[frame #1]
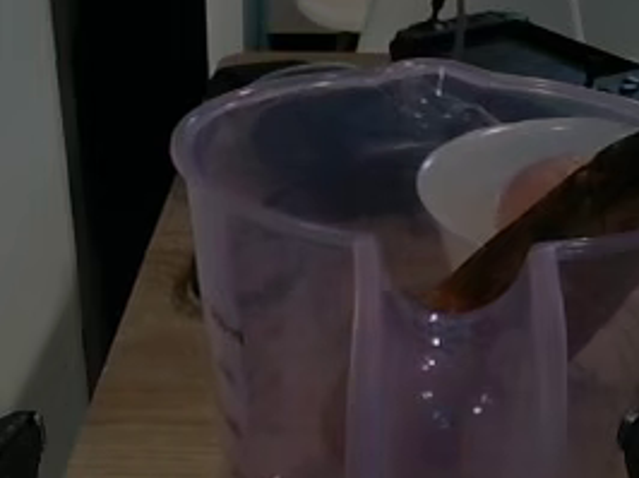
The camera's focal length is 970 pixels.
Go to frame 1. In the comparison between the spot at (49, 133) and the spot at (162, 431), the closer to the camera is the spot at (162, 431).
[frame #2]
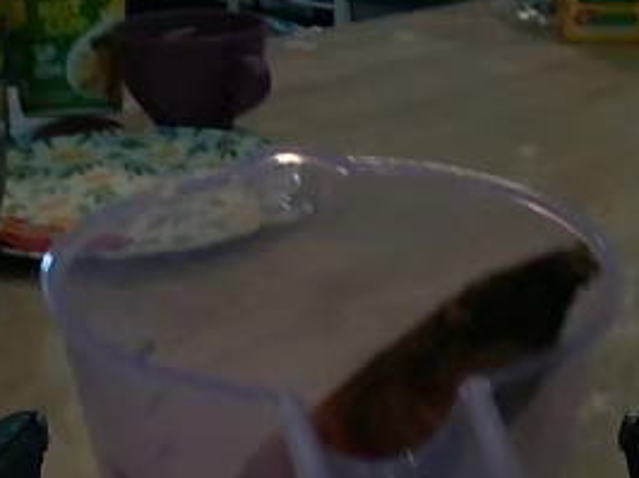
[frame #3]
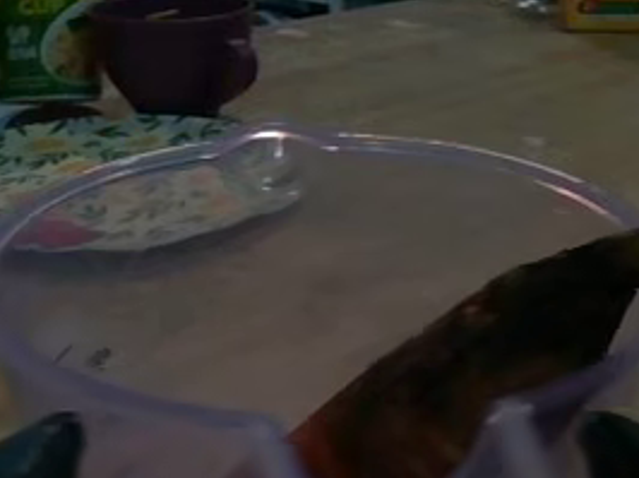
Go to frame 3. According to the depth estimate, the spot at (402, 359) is 4.5 in from the camera.
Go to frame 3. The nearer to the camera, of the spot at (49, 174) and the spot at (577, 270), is the spot at (577, 270).
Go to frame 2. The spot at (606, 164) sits 20.9 in from the camera.
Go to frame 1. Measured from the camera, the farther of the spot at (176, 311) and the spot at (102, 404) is the spot at (176, 311).
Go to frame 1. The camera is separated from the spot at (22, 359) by 19.6 in.
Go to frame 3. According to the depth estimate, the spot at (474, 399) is 4.2 in from the camera.
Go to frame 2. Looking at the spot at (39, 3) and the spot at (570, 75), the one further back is the spot at (570, 75).
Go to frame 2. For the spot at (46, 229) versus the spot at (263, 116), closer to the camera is the spot at (46, 229).
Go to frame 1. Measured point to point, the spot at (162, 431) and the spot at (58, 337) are 11.7 in apart.
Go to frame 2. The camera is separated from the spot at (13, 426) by 3.9 in.
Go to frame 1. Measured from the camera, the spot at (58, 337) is 22.1 in away.
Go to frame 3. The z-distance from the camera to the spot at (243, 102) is 23.5 in.
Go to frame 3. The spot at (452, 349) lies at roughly 4.3 in from the camera.
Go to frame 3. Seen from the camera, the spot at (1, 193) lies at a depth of 17.5 in.
